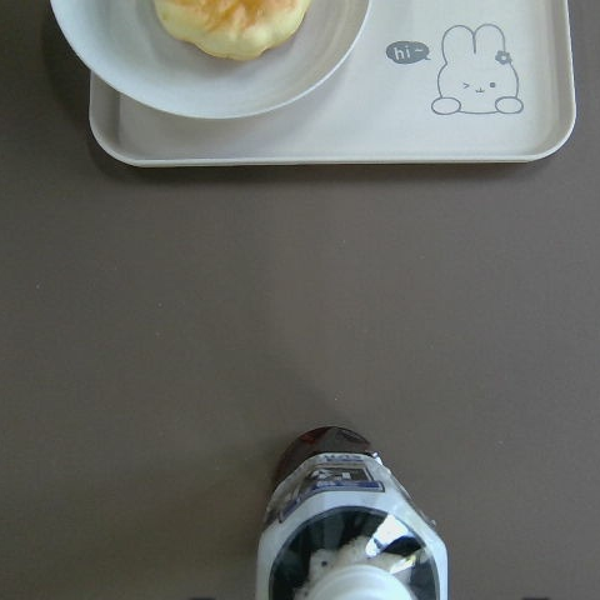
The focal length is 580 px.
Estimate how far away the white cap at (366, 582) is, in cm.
15.7
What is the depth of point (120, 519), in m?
0.346
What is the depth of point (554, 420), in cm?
35.7
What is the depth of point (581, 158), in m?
0.378
